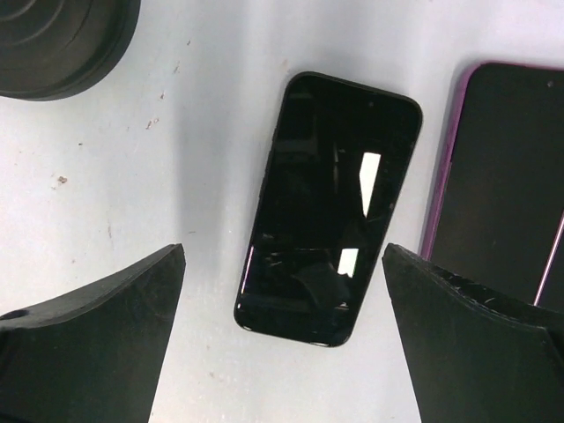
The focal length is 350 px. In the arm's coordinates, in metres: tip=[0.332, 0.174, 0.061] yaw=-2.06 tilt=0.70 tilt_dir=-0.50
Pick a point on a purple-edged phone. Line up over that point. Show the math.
Purple-edged phone: pixel (507, 185)
Spot straight below the gripper: (283, 230)
Offset right in the image ≈ 0.119 m
Offset up in the image ≈ 0.025 m
Image right, in the arm's axes = (cos(yaw), sin(yaw)) = (cos(-2.06), sin(-2.06)) = (-0.470, -0.883)
Image up, in the arm's axes = (-sin(yaw), cos(yaw)) = (0.883, -0.470)
Move = offset right · image right + offset up · image up = 0.119 · (-0.470, -0.883) + 0.025 · (0.883, -0.470) = (-0.034, -0.117) m
Goal = tip + move = (0.332, 0.174) + (-0.034, -0.117) = (0.298, 0.057) m
Distance to move = √((-0.034)² + (-0.117)²) = 0.122 m
Lined up before moving (within 0.02 m)? 0.122 ≥ 0.02, so no
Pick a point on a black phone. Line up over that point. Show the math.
Black phone: pixel (330, 207)
Spot straight below the gripper: (283, 230)
Offset right in the image ≈ 0.025 m
Offset up in the image ≈ 0.013 m
Image right, in the arm's axes = (cos(yaw), sin(yaw)) = (cos(-2.06), sin(-2.06)) = (-0.470, -0.883)
Image up, in the arm's axes = (-sin(yaw), cos(yaw)) = (0.883, -0.470)
Move = offset right · image right + offset up · image up = 0.025 · (-0.470, -0.883) + 0.013 · (0.883, -0.470) = (0.000, -0.028) m
Goal = tip + move = (0.332, 0.174) + (0.000, -0.028) = (0.332, 0.146) m
Distance to move = √(0.000² + (-0.028)²) = 0.028 m
Lined up before moving (within 0.02 m)? 0.028 ≥ 0.02, so no
